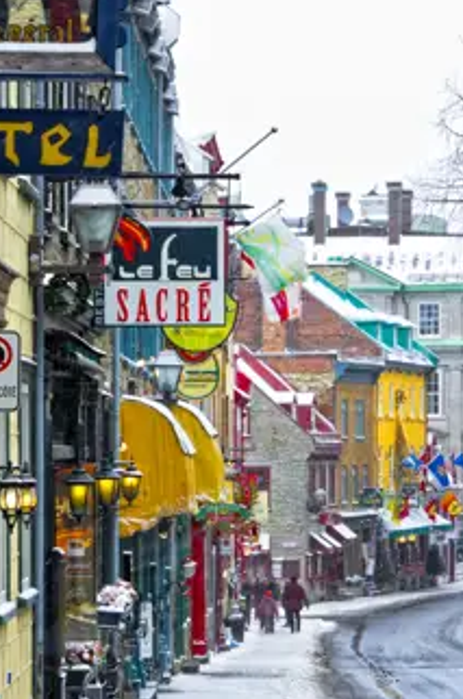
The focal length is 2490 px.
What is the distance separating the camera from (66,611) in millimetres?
27580

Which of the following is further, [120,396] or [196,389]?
[196,389]

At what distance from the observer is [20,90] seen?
64.7ft

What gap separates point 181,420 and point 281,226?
8.61 meters

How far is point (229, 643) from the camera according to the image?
189 ft

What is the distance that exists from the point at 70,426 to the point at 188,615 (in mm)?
21264

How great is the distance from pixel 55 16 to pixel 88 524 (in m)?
16.2

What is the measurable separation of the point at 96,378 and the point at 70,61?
52.3 ft

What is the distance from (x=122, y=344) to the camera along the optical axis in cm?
3712

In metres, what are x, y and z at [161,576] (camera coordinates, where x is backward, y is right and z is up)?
(-41.77, -1.17, -3.80)

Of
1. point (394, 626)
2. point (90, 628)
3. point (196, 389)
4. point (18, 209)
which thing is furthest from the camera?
point (394, 626)

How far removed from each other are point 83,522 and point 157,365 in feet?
30.8

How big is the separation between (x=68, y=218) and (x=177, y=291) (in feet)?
4.94

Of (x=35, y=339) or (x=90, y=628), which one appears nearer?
(x=35, y=339)

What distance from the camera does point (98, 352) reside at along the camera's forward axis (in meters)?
28.3

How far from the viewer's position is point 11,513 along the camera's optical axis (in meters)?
17.6

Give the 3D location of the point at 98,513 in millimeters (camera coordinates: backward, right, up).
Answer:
(-29162, -1551, -1920)

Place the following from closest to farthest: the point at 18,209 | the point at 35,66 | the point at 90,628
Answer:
the point at 35,66
the point at 18,209
the point at 90,628

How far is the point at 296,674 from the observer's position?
141ft

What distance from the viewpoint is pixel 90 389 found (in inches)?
1076

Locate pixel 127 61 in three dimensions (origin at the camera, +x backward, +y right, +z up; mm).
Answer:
(-36275, -1522, 4202)

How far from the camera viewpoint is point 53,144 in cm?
1252

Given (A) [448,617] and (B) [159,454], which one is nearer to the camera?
(B) [159,454]
